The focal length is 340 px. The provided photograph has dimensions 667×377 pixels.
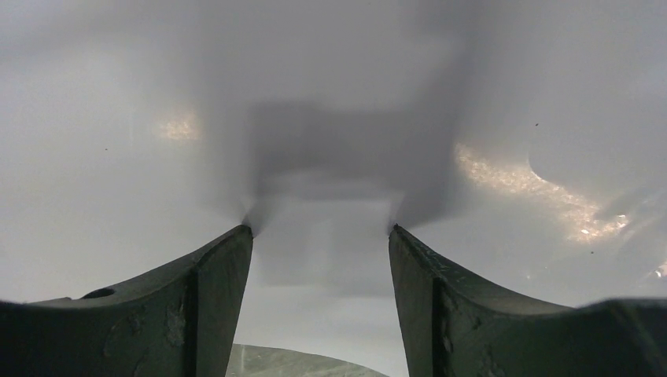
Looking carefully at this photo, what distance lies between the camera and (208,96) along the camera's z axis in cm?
11.3

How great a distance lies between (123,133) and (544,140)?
0.159 meters

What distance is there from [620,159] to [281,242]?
0.500ft

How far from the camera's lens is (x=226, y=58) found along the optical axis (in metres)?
0.106

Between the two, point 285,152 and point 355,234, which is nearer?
point 285,152

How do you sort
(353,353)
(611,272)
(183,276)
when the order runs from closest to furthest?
(183,276), (611,272), (353,353)

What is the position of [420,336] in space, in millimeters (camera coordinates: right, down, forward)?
(25, 41, 95)

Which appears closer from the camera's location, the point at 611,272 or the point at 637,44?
the point at 637,44

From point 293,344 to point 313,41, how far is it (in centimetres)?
18.9

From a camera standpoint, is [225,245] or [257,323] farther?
[257,323]

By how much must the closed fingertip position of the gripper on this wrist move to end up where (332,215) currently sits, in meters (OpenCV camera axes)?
(0.006, -0.006, 0.003)

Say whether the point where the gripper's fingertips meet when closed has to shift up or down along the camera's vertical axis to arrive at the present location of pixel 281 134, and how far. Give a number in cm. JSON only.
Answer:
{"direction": "up", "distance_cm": 3.8}

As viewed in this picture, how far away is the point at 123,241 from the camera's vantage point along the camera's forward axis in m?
0.151

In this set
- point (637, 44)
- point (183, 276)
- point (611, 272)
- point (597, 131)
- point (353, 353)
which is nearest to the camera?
point (183, 276)

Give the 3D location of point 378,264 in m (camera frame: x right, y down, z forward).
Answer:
(0.024, 0.038, 0.176)

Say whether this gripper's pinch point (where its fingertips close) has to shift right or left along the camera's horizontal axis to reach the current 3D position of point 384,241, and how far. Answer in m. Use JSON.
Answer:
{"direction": "right", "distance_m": 0.031}

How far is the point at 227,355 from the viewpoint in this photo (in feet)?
0.383

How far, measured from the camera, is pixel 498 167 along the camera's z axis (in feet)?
0.466

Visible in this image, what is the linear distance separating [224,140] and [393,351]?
196 mm

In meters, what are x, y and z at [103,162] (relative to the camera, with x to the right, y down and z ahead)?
(-0.085, -0.011, 0.125)

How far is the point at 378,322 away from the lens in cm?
21.3

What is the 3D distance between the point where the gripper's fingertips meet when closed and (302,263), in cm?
3.0

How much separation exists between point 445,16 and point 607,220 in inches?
5.12

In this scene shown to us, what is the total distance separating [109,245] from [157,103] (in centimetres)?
7.8

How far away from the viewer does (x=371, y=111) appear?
12.2cm

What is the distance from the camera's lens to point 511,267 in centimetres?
18.4

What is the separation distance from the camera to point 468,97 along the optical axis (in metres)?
0.121
